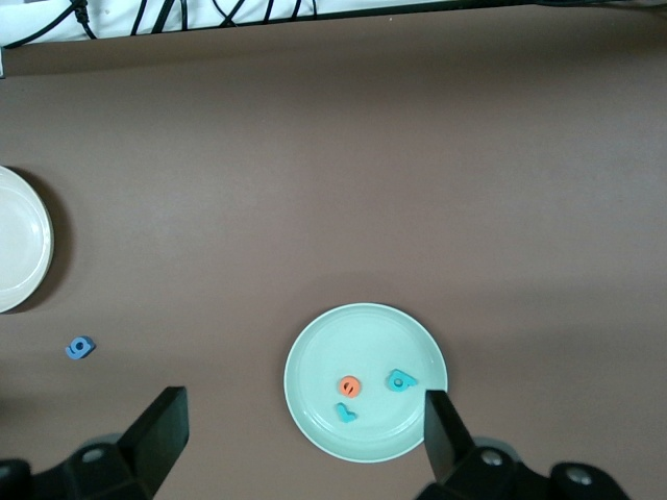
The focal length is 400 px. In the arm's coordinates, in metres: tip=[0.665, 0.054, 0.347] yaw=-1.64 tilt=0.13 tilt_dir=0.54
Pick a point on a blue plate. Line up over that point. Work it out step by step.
Blue plate: at (367, 343)
Going straight down, the gripper lands at: (346, 296)
Offset right in the image ≈ 0.026 m
Offset up in the image ≈ -0.058 m
Image right, in the arm's axes = (cos(yaw), sin(yaw)) = (cos(-1.64), sin(-1.64)) = (-0.069, -0.998)
Image up, in the arm's axes = (-sin(yaw), cos(yaw)) = (0.998, -0.069)
Move = offset right × image right + offset up × image up = 0.026 × (-0.069, -0.998) + (-0.058) × (0.998, -0.069) = (-0.060, -0.022) m
Target = tip + move = (0.665, 0.054) + (-0.060, -0.022) = (0.605, 0.032) m
Length of the move = √((-0.060)² + (-0.022)²) = 0.064 m
Already lined up (within 0.02 m)? 0.064 ≥ 0.02, so no
